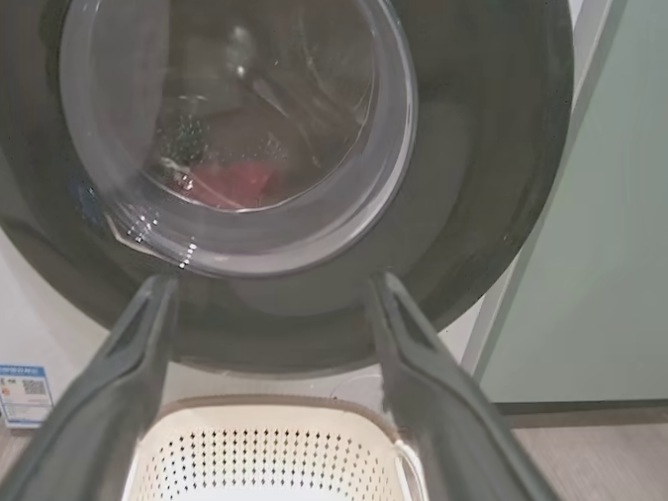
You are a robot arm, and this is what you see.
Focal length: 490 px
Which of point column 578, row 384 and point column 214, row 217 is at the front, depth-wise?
Closer: point column 214, row 217
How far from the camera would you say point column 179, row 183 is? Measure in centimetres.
Somewhere near 49.6 cm.
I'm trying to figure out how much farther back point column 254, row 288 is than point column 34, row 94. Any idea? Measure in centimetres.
8.9 cm farther.
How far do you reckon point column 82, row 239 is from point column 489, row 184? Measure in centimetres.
Around 37.2 cm, point to point.
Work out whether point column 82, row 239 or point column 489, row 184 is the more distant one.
Point column 82, row 239 is the farther one.
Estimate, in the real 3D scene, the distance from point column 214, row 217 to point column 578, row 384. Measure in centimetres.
The distance is about 55.5 cm.
